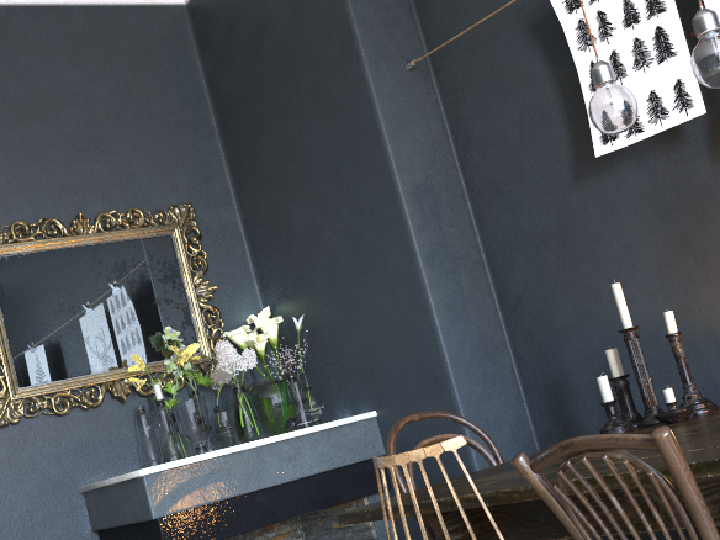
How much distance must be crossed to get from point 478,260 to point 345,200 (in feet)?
1.83

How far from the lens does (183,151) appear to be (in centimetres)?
473

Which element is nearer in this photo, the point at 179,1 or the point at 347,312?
the point at 347,312

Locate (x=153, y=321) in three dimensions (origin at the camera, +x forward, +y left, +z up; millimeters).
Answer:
(4408, 841, -208)

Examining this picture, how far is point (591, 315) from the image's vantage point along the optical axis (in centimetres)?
365

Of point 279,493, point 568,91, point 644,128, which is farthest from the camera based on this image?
point 279,493

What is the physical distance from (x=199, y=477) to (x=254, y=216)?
1375 mm

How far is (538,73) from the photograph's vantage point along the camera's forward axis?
12.1ft

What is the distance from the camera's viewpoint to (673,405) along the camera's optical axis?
2922mm

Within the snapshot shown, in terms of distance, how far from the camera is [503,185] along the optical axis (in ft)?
12.8

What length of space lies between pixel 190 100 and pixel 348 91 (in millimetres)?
1041

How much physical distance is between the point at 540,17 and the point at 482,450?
143 centimetres

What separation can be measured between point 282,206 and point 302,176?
7.9 inches

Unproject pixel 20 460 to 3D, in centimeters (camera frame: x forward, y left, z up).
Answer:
(398, 126, -71)

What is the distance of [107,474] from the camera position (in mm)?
4150

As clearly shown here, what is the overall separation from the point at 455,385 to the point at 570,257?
1.91 feet

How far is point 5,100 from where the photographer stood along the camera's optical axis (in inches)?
171

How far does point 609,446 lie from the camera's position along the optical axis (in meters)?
1.64

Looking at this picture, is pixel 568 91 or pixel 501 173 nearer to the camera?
pixel 568 91

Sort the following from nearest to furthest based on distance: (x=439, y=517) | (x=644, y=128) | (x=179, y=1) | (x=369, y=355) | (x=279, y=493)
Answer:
(x=439, y=517) < (x=644, y=128) < (x=279, y=493) < (x=369, y=355) < (x=179, y=1)

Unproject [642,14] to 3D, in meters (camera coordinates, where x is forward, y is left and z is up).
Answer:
(3.23, -0.81, 0.73)

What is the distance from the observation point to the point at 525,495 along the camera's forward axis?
2169mm
